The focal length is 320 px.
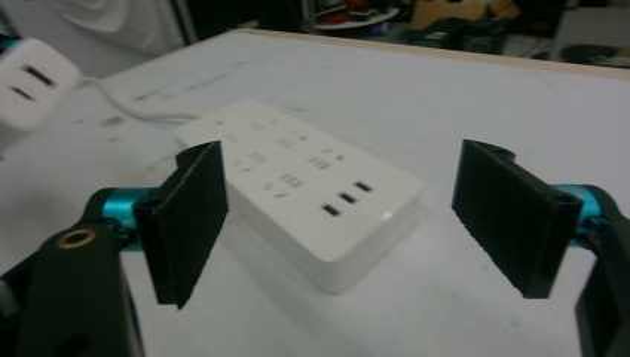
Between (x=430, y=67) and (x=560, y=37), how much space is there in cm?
155.3

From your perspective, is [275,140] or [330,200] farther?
[275,140]

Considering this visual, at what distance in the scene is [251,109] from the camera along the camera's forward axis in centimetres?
31.0

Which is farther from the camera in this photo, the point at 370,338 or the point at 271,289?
the point at 271,289

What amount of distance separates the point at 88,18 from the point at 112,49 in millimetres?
114

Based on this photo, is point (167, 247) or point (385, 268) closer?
point (167, 247)

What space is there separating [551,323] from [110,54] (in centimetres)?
144.5

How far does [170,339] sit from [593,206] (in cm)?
19.0

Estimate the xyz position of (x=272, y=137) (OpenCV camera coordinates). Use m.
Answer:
(-0.034, -0.034, 0.265)

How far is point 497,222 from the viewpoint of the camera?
0.300 feet

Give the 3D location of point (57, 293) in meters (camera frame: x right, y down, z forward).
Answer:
(-0.041, 0.018, 0.051)

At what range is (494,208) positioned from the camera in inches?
3.65

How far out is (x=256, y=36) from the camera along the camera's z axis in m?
0.635

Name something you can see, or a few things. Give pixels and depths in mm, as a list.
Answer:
- strip [297, 194]: 207 mm

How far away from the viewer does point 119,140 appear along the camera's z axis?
1.168 ft

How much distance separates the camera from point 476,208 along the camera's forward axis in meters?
0.102

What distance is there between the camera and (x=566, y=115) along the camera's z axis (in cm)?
29.3

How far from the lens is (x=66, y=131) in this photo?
389 millimetres
